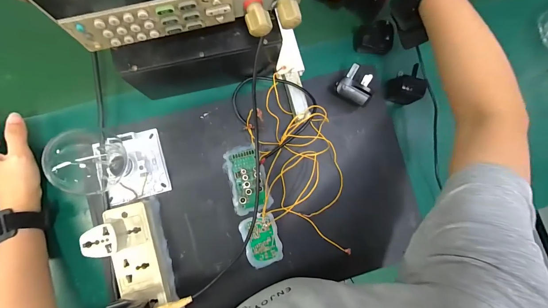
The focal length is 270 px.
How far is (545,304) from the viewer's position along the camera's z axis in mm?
166

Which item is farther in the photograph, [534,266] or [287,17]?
[287,17]

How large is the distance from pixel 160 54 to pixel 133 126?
13.0 centimetres

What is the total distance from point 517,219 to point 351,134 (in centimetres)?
22.1

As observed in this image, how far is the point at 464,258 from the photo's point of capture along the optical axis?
0.196 meters

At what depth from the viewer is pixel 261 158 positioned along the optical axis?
378 millimetres

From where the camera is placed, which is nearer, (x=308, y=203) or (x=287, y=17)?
(x=287, y=17)

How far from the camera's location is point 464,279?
18.7 centimetres

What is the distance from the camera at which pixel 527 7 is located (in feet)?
1.420

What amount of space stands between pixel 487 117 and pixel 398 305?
0.200m

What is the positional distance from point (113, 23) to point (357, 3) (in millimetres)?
357

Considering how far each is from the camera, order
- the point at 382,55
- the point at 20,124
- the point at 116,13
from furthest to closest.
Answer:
the point at 382,55, the point at 20,124, the point at 116,13

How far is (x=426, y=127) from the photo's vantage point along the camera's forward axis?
1.277 feet

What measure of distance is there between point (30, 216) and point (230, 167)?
0.245 m

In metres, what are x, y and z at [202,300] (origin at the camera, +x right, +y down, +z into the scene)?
(-0.098, 0.201, 0.369)

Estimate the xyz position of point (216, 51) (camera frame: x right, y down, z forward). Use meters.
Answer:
(-0.062, -0.111, 0.291)

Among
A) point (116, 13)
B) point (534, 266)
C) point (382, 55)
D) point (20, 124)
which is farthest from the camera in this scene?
point (382, 55)

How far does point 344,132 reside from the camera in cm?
40.3

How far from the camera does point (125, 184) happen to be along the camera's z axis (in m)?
0.357

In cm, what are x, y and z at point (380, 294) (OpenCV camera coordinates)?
(9.2, 12.2, 23.3)

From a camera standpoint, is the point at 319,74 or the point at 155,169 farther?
the point at 319,74

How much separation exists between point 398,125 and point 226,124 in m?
0.265

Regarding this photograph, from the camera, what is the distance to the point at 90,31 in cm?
23.5
